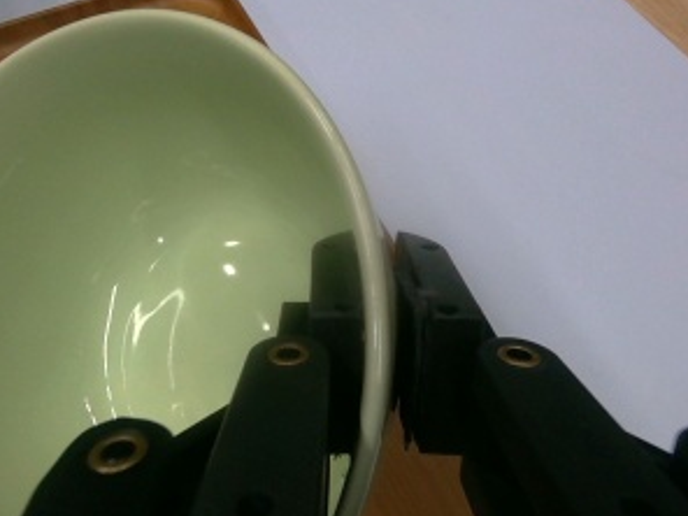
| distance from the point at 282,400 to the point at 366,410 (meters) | 0.018 |
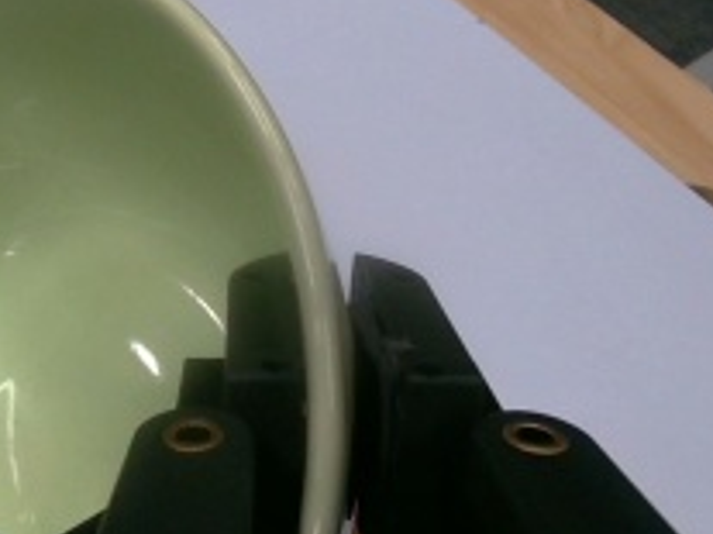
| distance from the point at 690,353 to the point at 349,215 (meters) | 0.151 |
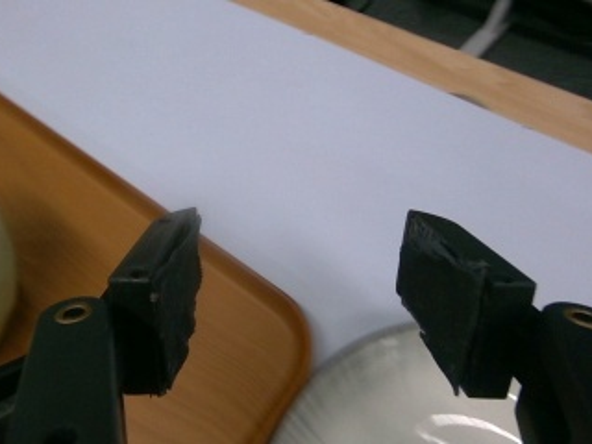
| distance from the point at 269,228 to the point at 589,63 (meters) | 1.722 |
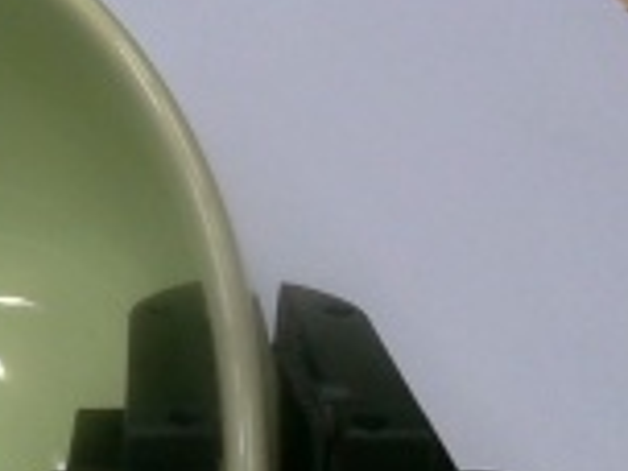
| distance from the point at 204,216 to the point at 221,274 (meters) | 0.006 |
